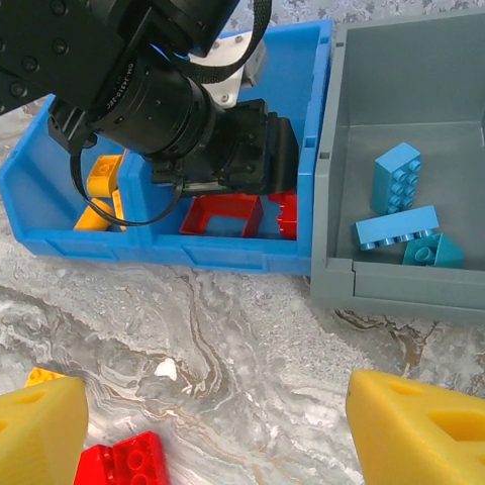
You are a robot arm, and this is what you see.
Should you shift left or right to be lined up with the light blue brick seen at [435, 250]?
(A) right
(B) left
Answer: A
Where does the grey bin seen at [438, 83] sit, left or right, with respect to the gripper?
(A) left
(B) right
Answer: B
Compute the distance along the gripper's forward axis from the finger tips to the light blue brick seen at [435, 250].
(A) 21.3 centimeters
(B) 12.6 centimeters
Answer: A
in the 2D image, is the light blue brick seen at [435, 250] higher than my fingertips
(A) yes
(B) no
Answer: A
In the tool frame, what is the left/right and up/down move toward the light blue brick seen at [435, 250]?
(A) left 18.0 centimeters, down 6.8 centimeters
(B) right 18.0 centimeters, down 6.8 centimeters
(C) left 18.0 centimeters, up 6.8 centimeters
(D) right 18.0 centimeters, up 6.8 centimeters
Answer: B
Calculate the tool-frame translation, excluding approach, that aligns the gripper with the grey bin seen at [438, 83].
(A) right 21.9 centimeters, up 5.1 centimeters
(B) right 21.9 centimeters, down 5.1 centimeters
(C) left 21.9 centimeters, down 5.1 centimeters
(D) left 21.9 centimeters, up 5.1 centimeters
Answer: A
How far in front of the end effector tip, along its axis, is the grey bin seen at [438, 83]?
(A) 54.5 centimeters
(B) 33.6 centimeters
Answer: B
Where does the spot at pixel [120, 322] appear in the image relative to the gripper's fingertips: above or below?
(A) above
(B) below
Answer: A
